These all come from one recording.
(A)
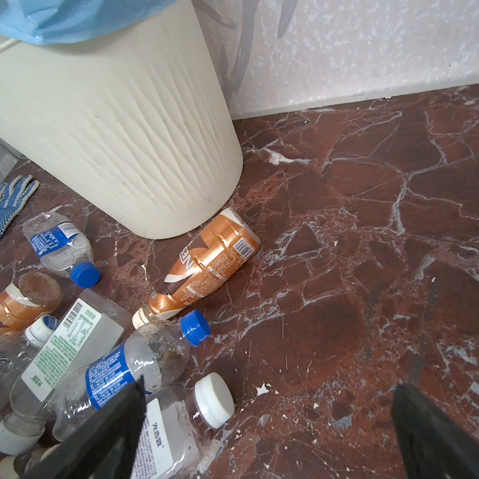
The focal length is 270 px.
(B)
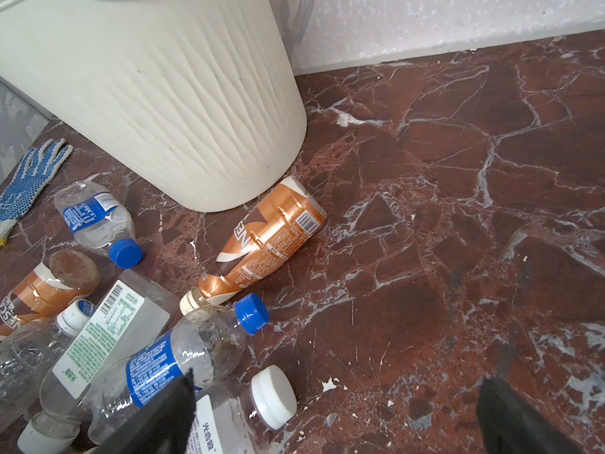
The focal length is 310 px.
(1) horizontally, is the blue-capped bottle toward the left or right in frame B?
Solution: left
